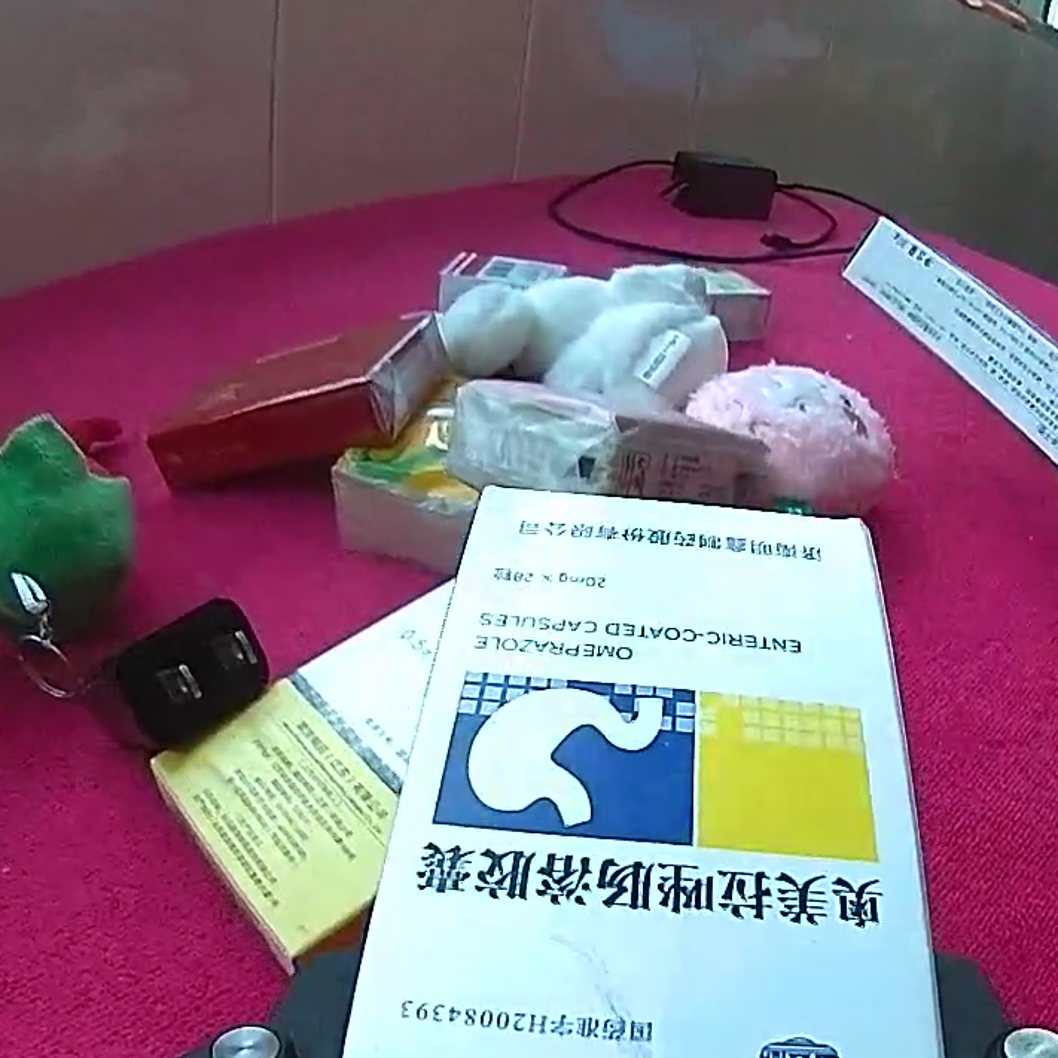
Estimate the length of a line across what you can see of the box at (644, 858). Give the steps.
Real span ≈ 4.6 cm
Endpoints: (392, 837), (921, 883)
Span in the image = √((921 − 392)² + (883 − 837)²) = 531 px
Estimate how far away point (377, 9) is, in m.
0.443
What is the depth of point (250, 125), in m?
0.434
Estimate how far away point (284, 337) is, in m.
0.355
